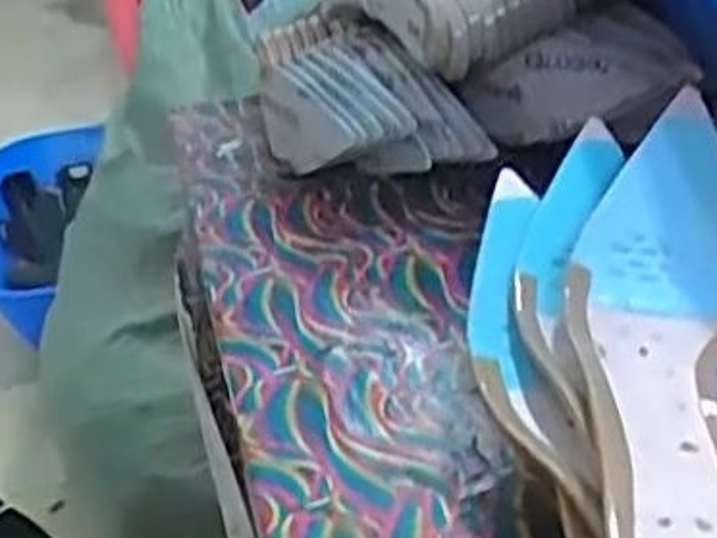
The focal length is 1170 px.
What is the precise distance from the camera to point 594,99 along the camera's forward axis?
756 mm

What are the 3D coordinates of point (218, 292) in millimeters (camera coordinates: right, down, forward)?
(-79, 13, 658)

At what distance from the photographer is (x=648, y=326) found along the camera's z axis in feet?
1.61

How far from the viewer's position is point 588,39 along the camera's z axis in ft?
2.43

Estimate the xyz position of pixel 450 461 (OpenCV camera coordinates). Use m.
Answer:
(0.040, 0.085, 0.521)

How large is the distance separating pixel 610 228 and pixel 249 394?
0.19 m

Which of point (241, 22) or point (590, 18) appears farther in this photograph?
point (241, 22)

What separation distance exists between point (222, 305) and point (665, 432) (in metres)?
0.28

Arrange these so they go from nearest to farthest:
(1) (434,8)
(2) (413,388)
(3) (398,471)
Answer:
1. (3) (398,471)
2. (2) (413,388)
3. (1) (434,8)

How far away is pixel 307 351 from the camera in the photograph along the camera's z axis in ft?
1.97

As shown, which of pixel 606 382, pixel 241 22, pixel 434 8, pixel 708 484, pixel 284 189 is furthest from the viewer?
pixel 241 22

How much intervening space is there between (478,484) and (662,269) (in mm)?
121

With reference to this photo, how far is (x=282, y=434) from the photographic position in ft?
1.76

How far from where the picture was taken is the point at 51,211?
2.27m

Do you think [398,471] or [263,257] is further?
[263,257]

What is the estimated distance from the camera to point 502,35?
72.7 centimetres

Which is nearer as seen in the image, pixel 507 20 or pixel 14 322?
pixel 507 20

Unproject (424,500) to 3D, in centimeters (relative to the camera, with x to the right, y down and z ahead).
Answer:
(2.8, 9.8, 49.6)

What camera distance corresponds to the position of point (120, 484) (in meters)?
1.30

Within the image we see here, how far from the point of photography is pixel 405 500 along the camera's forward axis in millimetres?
496

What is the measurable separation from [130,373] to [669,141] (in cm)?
89.8

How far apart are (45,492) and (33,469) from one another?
43 mm

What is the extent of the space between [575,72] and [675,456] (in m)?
0.38
